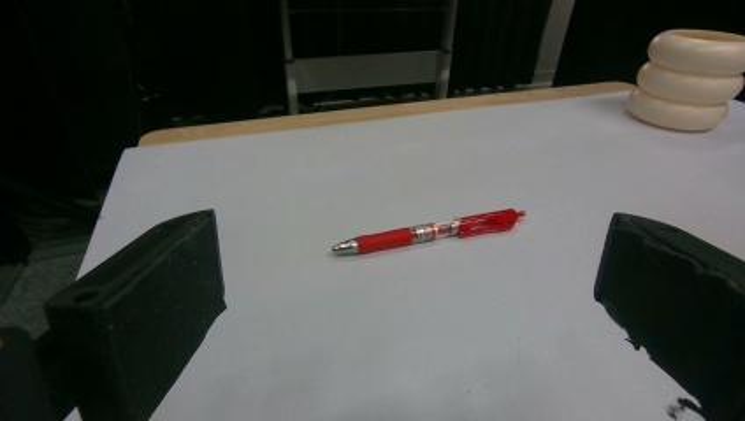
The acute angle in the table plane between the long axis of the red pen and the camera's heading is 74 deg.
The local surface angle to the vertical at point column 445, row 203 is 90 deg.
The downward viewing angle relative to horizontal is 35 deg.
